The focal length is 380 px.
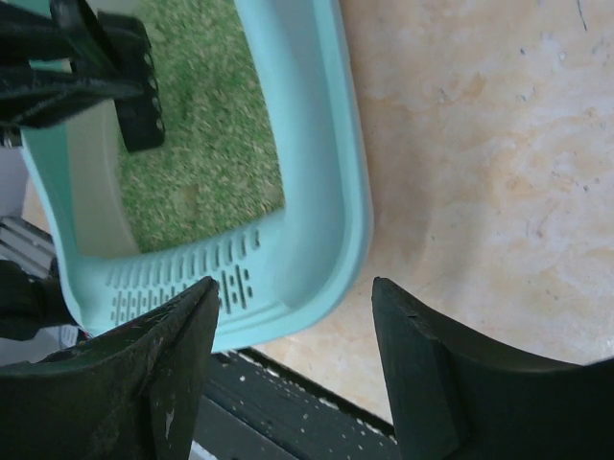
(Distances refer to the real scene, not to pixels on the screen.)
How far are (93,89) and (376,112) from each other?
215mm

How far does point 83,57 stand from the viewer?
189 mm

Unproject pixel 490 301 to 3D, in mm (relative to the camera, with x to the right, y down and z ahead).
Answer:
(135, 50, 273)

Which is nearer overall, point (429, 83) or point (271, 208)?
point (429, 83)

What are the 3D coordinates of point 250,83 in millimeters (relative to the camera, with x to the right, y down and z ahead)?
(-55, -147, 370)

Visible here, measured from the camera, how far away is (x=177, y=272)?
29.6 centimetres

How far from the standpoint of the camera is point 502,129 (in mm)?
274

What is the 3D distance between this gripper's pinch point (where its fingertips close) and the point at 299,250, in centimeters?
7.3

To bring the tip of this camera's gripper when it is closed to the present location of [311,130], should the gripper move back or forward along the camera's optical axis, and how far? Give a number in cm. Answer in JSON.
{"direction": "forward", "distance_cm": 7.5}

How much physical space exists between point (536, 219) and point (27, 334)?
539 millimetres

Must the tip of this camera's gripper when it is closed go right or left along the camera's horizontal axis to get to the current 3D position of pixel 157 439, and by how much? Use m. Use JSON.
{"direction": "left", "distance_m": 0.030}

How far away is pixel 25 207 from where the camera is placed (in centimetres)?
64.3

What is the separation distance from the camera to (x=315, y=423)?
0.337m

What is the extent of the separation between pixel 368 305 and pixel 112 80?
0.247 meters

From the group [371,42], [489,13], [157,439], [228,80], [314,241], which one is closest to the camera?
[157,439]

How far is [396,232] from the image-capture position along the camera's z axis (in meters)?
0.311

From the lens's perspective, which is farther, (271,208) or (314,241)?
(271,208)

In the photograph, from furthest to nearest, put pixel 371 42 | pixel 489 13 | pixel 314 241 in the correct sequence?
pixel 371 42 → pixel 489 13 → pixel 314 241

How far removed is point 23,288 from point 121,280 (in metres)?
0.199

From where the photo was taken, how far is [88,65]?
203 mm

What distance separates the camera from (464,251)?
0.930ft

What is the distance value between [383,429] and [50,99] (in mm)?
330

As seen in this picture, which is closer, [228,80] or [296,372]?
[296,372]

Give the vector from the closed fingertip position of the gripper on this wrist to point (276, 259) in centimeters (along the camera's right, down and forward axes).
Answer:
(-1.5, -0.4, 8.0)

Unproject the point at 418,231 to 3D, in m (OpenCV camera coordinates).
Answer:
(0.090, -0.001, 0.302)

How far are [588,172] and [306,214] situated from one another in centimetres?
19.1

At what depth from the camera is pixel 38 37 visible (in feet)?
0.657
